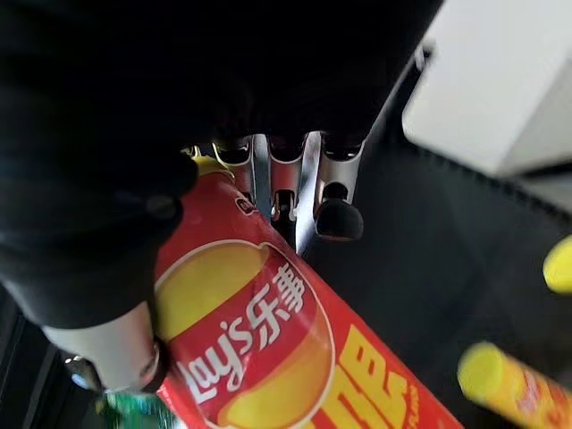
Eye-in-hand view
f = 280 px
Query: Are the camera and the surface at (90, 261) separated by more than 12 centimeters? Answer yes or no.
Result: no
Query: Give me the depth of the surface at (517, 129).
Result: about 46.2 centimeters
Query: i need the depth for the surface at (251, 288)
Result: about 8.7 centimeters
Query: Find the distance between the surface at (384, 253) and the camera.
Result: about 53.4 centimeters
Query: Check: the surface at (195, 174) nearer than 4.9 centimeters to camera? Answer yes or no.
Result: no
